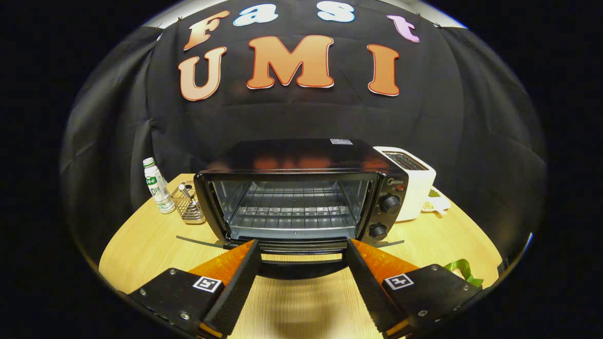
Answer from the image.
closer one (the small white dish at (x=437, y=204), the white pop-up toaster at (x=414, y=179)): white pop-up toaster
distance camera to the white bottle at (x=157, y=185) (cm): 34
range the white bottle at (x=157, y=185) to the black toaster oven at (x=301, y=161) (cm): 41
nearest to cam (the surface at (x=172, y=246)|the surface at (x=229, y=90)): surface at (x=172, y=246)
